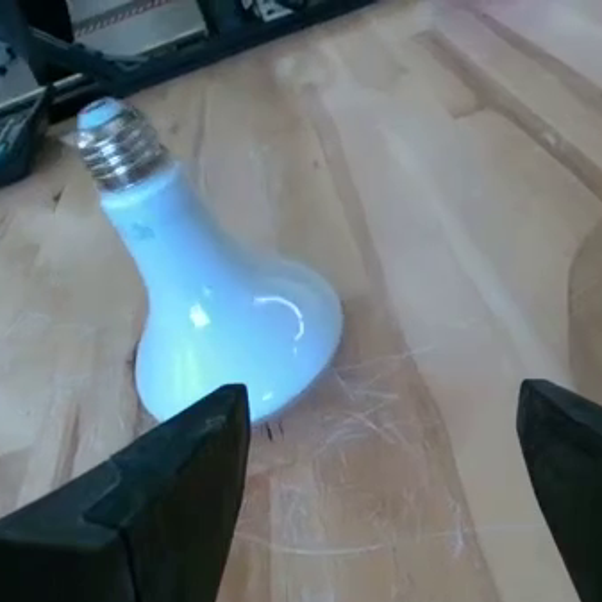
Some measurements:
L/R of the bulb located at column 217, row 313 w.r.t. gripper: left
